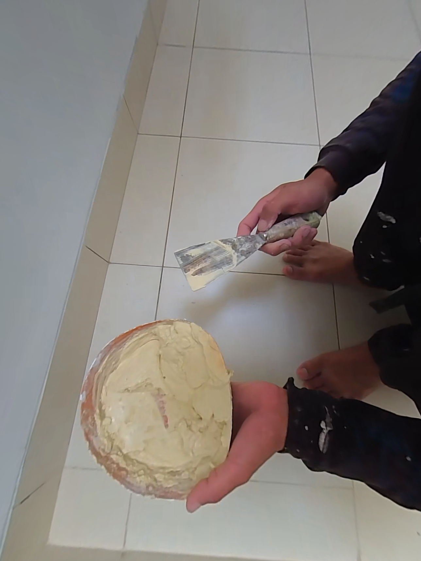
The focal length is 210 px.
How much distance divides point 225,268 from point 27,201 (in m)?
0.769

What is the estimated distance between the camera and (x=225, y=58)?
0.778 m

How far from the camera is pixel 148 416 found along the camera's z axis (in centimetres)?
26.6

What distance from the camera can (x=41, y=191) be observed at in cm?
69.4

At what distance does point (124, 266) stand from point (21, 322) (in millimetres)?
412

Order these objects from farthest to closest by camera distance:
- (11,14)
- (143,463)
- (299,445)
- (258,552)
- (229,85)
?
(229,85) > (11,14) > (258,552) > (143,463) > (299,445)

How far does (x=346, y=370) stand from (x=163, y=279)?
16.73 inches

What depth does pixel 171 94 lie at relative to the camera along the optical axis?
881 mm

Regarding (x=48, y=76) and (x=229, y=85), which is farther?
(x=229, y=85)

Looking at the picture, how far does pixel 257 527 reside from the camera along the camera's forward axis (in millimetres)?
396

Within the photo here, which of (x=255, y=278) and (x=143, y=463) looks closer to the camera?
(x=143, y=463)

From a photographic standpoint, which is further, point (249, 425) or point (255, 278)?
point (255, 278)

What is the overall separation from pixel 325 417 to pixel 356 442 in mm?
39

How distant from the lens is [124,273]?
1.583 feet

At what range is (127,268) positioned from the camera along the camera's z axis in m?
0.489

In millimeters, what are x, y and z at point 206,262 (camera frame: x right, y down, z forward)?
(-5, -23, 267)

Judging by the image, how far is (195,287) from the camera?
245 mm

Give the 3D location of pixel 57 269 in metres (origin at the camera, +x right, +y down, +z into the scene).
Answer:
(-0.527, -0.038, 0.713)

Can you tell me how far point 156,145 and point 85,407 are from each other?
0.690 m

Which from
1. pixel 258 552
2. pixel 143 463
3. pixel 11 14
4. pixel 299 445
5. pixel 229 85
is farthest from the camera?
pixel 229 85

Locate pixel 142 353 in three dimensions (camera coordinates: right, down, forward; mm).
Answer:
(-98, 105, 299)

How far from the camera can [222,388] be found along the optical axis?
236mm

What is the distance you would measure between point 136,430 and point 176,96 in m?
1.169
